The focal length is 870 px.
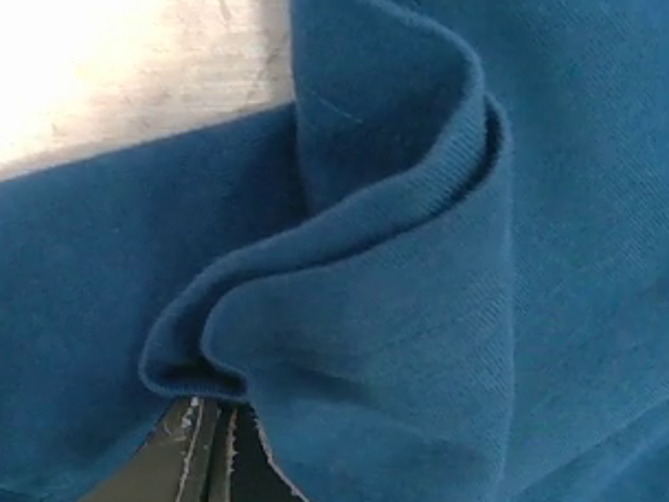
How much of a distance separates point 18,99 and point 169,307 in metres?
0.040

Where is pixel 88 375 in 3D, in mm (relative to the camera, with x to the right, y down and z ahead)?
(-40, 20, 138)

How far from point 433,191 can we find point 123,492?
57mm

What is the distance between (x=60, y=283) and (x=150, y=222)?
17 millimetres

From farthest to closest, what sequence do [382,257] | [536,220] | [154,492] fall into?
[536,220] → [382,257] → [154,492]

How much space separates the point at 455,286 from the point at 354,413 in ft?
0.083

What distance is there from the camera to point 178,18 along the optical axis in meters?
0.134

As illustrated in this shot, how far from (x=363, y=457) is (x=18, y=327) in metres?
0.059

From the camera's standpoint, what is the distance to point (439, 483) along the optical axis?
0.141 metres

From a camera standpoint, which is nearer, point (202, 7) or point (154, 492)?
point (154, 492)

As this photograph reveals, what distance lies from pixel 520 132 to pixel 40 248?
7.7cm

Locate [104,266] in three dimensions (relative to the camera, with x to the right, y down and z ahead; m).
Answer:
(-0.037, 0.002, 0.134)

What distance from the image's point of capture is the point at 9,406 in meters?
0.135

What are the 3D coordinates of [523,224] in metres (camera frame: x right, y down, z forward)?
(0.030, -0.004, 0.143)

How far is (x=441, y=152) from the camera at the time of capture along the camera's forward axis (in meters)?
0.119

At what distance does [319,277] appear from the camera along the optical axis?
123 mm

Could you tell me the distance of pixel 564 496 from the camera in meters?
0.190

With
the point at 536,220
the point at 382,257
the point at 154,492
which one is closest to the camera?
the point at 154,492

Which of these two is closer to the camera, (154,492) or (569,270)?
(154,492)

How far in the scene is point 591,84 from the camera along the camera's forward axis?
0.136 metres

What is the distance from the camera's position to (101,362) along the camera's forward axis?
13.8 centimetres

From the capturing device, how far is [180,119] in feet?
0.464
